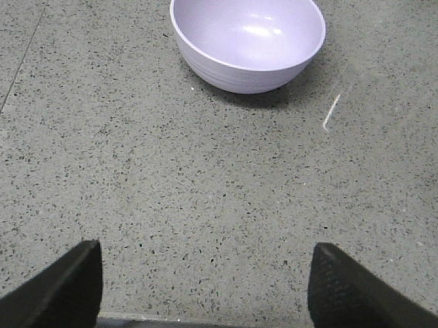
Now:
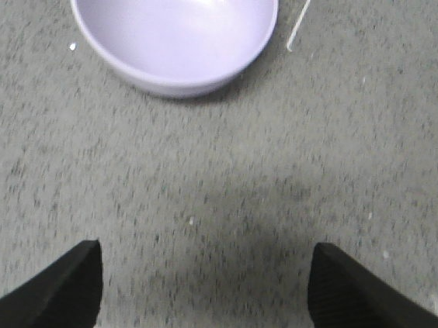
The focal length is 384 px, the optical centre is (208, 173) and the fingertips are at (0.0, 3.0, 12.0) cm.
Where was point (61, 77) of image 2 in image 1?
[147, 76]
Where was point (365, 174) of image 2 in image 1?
[399, 177]
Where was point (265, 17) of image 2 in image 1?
[314, 40]
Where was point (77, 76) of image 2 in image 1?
[159, 77]
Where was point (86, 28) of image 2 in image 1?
[174, 20]
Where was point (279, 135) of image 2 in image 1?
[321, 137]
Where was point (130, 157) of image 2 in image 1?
[193, 136]
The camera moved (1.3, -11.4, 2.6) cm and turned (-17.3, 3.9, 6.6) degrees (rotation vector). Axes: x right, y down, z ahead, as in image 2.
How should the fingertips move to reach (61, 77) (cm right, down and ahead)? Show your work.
Same point in image 1: (147, 76)
Lens distortion: small
Corrected for the turn = (147, 76) rotated by (17.3, -3.9, -6.6) degrees = (90, -54)
Parallax in y = -54 − 77 = -131 px
Pixels from centre = -54 − 173 = -227 px
Depth = (focal length × move down − pixels from centre × move ahead) ÷ parallax = (384 × (-11.4) − (-227) × 2.6) ÷ (-131) = (-4377.6 − (-590.2)) ÷ (-131) = -3787.4 ÷ (-131) = 28.9 cm
Right of the camera ≈ -10.9 cm
Down from the camera ≈ -7.2 cm
Offset = (right, down, depth) − fingertips = (-10.9, -7.2, 28.9) − (0.0, 3.0, 12.0) = (-10.9, -10.2, 16.9) cm
Between the fingers? no
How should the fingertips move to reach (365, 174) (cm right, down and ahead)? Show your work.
Same point in image 1: (399, 177)
Lens distortion: small
Corrected for the turn = (399, 177) rotated by (17.3, -3.9, -6.6) degrees = (369, 38)
Parallax in y = 38 − 174 = -136 px
Pixels from centre = 38 − 173 = -135 px
Depth = (focal length × move down − pixels from centre × move ahead) ÷ parallax = (384 × (-11.4) − (-135) × 2.6) ÷ (-136) = (-4377.6 − (-351)) ÷ (-136) = -4026.6 ÷ (-136) = 29.6 cm
Right of the camera = (x − centre x) × depth ÷ focal length = (365 − 208) × 29.6 ÷ 384 = 12.1 cm
Down from the camera = (y − centre y) × depth ÷ focal length = (174 − 173) × 29.6 ÷ 384 = 0.1 cm
Offset = (right, down, depth) − fingertips = (12.1, 0.1, 29.6) − (0.0, 3.0, 12.0) = (12.1, -2.9, 17.6) cm
Between the fingers? no
